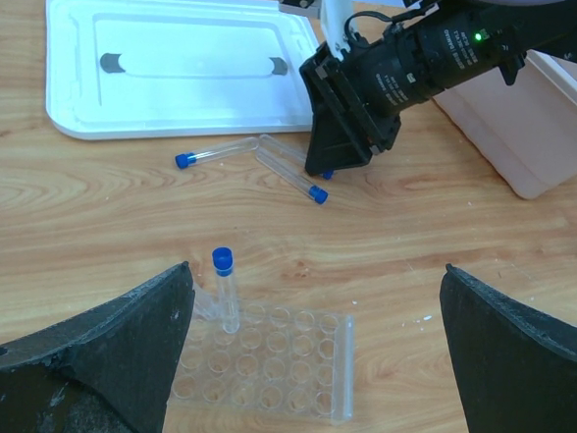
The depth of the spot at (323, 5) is 32.2 centimetres.
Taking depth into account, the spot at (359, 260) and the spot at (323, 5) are 21.7 centimetres apart.
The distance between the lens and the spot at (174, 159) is 41.2 centimetres.
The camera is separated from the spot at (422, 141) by 50.2 centimetres.
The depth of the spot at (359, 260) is 39.3 centimetres.
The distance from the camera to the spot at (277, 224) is 39.7 centimetres.
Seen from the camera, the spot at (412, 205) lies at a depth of 44.4 centimetres.
